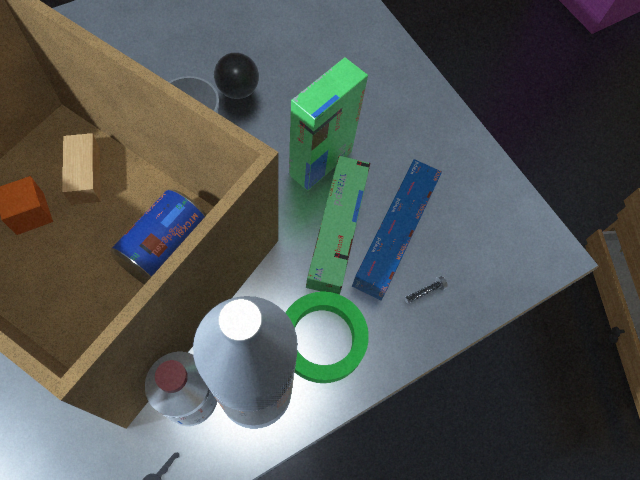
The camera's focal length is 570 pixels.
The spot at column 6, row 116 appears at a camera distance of 76.2 cm.
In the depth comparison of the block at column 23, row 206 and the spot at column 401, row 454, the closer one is the block at column 23, row 206.
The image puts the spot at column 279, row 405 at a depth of 57.4 cm.
